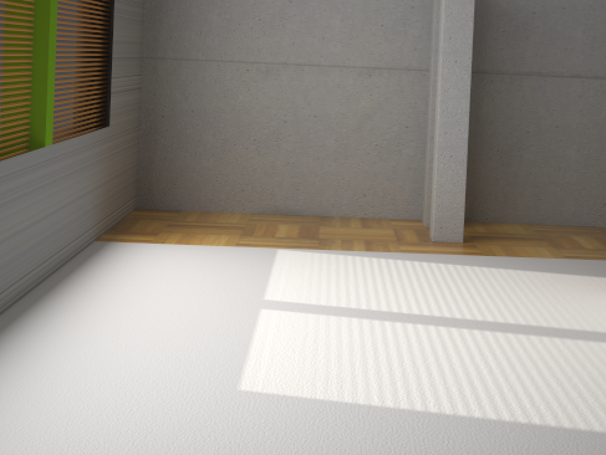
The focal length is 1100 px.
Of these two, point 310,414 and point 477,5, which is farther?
point 477,5

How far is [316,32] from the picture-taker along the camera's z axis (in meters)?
7.83

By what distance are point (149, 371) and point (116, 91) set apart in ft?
10.8

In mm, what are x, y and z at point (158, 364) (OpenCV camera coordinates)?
(-526, 497, 4192)

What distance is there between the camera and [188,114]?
795 cm

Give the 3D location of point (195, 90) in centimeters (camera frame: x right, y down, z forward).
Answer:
(-77, -99, 792)

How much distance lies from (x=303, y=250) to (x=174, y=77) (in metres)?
1.99

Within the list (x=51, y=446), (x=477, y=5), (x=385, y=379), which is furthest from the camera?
(x=477, y=5)

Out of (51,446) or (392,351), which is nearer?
(51,446)

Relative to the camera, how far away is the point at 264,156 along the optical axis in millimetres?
7978

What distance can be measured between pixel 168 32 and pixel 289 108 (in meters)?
1.02

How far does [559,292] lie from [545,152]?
2.46 meters

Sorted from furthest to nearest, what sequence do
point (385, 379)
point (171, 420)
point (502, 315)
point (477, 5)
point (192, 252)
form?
point (477, 5) > point (192, 252) > point (502, 315) > point (385, 379) > point (171, 420)

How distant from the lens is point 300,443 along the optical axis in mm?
3419

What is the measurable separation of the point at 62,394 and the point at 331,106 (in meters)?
4.44

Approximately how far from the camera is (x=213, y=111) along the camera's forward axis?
7938mm

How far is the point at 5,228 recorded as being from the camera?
4.83 m

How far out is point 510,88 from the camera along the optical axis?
786cm

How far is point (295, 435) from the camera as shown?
11.4 ft

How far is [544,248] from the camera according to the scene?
7003 mm

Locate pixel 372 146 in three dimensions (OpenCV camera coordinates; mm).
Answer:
(504, -589, 7946)

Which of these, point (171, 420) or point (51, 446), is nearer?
point (51, 446)

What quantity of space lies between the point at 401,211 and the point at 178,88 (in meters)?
1.84
